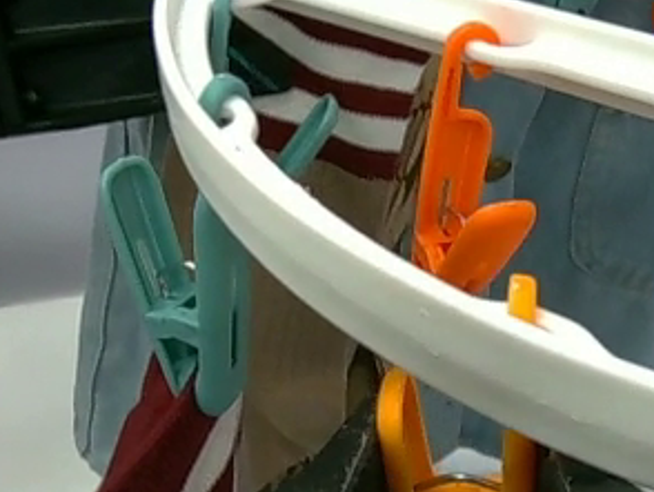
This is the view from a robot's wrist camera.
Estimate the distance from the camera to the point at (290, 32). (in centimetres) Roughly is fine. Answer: I'd say 24cm.
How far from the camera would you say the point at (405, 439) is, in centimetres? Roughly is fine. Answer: That's 13cm.
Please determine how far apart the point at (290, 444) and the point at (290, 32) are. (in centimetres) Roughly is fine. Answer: About 16cm, straight-line.
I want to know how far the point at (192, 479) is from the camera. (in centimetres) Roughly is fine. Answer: 19cm.
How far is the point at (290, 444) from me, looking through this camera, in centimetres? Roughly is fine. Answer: 33cm or so.
